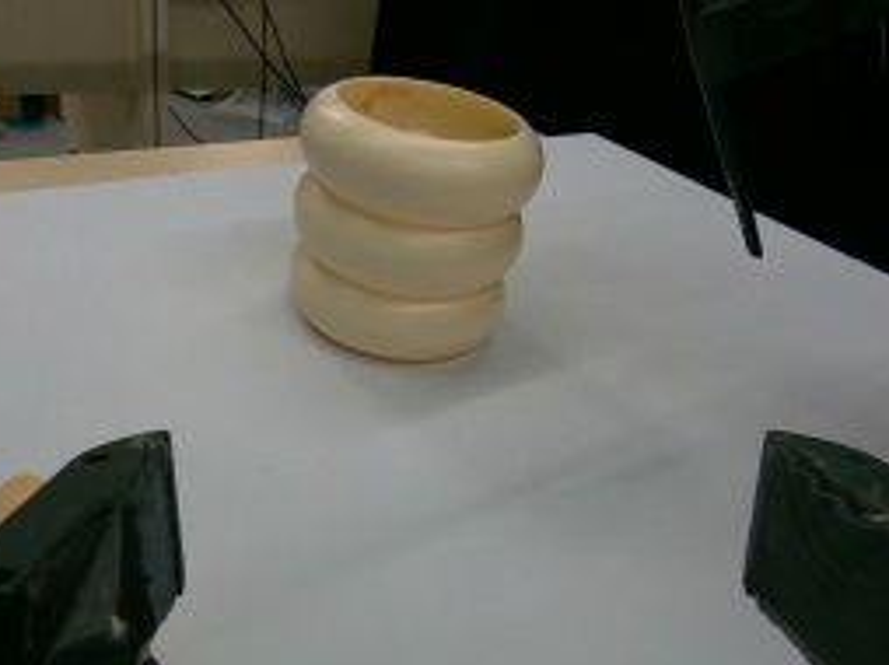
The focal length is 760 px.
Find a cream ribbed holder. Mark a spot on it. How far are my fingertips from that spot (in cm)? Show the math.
Where the fingertips would meet: pixel (470, 471), depth ≈ 11.4 cm
Cream ribbed holder: pixel (418, 183), depth ≈ 28.4 cm
Ahead = object depth - fingertip depth = 28.4 - 11.4 = 17.0 cm
Right of the fingertips ≈ -0.5 cm
Down from the fingertips ≈ -9.6 cm
Total distance = √(ahead² + right² + down²) = √(17.0² + (-0.5)² + (-9.6)²) = 19.5 cm
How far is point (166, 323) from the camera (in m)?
0.34
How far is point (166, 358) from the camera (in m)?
0.32
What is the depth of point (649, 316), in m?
0.42
